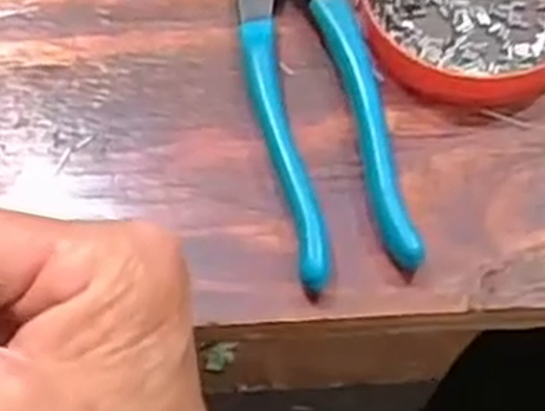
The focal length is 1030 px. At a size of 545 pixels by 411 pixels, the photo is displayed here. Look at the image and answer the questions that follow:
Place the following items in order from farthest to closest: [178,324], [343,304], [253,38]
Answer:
[253,38] → [343,304] → [178,324]

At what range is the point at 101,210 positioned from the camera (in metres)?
0.34

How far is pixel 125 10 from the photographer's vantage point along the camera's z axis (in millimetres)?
378

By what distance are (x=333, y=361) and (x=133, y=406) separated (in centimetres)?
91.4

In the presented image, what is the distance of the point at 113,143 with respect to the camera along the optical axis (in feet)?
1.15

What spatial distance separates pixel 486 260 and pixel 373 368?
788 mm

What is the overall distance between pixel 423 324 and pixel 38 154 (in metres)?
0.14

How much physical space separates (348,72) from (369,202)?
0.151ft

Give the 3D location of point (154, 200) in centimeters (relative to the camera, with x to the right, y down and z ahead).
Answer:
(-3.9, -0.2, 34.0)

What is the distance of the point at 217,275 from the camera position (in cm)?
32.4

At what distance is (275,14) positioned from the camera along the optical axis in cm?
37.2

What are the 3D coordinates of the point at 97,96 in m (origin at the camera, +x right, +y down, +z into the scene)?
(-0.060, -0.037, 0.358)

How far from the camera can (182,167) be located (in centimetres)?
34.6

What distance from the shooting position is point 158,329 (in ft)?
0.71

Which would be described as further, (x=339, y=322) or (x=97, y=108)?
(x=97, y=108)

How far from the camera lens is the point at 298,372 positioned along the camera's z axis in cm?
111.4

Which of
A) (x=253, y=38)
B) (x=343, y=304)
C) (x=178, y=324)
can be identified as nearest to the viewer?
(x=178, y=324)

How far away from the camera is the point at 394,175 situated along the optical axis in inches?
13.05

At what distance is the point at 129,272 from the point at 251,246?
0.11m

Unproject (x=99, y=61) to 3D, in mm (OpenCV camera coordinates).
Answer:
(-61, -50, 366)

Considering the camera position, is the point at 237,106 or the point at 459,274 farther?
the point at 237,106

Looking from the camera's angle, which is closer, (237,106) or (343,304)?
(343,304)

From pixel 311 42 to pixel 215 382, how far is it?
794 mm
